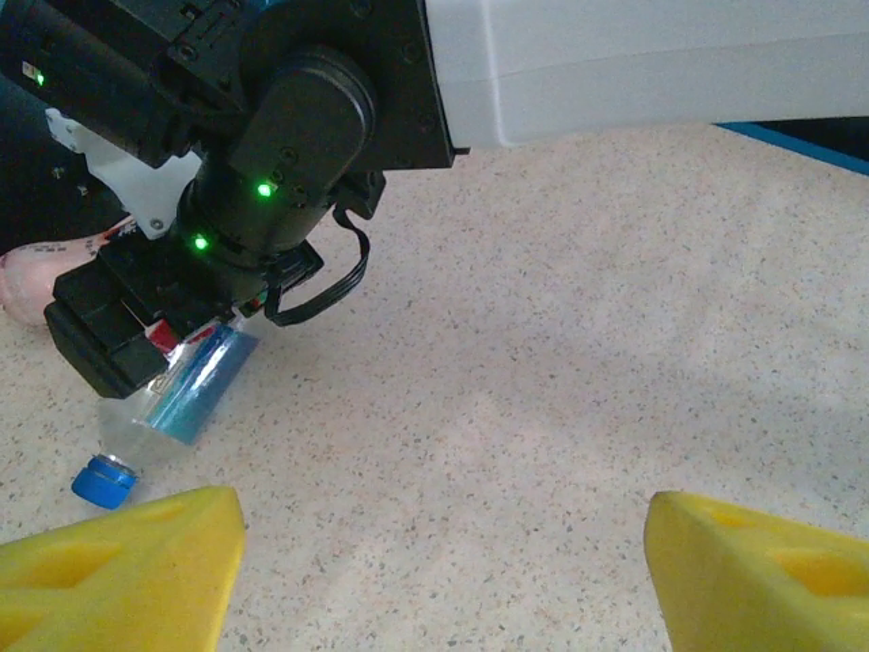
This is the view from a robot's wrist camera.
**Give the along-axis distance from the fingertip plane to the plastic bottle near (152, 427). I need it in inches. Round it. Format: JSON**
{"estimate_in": 9}

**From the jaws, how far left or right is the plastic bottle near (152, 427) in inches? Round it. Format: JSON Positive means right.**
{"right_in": -8}

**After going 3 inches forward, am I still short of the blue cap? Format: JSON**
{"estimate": true}

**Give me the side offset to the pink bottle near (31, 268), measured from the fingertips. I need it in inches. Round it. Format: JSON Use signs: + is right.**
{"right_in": -12}

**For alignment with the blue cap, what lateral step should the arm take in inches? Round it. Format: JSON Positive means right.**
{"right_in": -8}

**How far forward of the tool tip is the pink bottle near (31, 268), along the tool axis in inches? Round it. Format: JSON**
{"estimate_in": 11}

